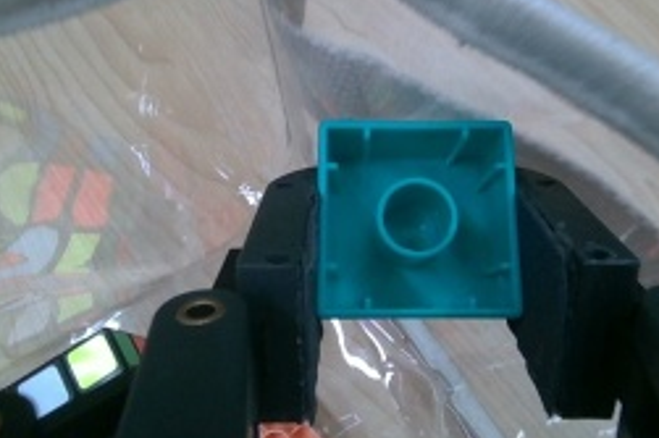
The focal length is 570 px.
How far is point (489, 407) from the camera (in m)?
0.24
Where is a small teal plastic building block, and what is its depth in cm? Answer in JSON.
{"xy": [418, 182], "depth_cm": 9.6}
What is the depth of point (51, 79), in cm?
30.3
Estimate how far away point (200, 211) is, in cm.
27.6
